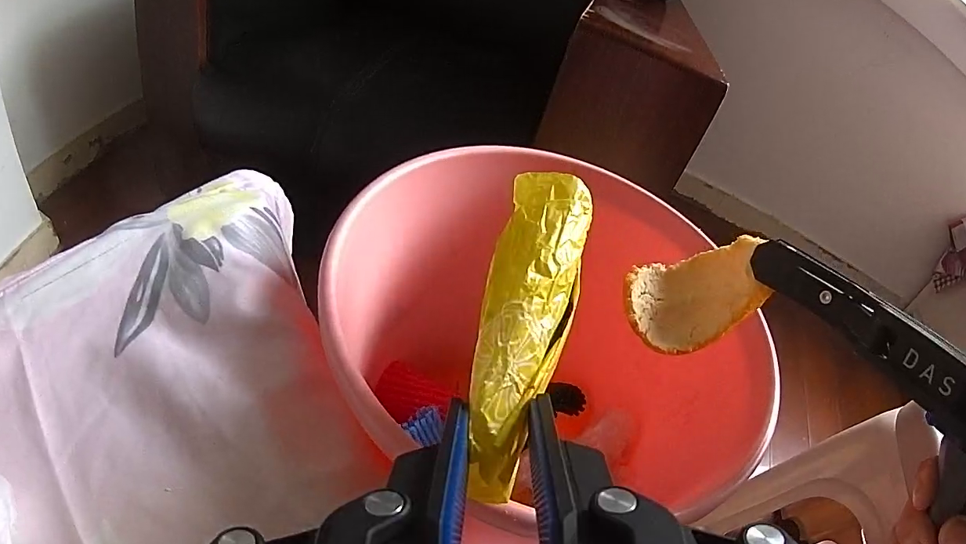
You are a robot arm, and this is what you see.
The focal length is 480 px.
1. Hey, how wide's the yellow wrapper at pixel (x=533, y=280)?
Close to 0.9 inches.
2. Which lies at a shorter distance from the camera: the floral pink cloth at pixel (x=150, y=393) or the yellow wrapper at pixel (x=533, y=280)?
The yellow wrapper is closer to the camera.
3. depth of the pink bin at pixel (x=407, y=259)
Roughly 10.8 inches.
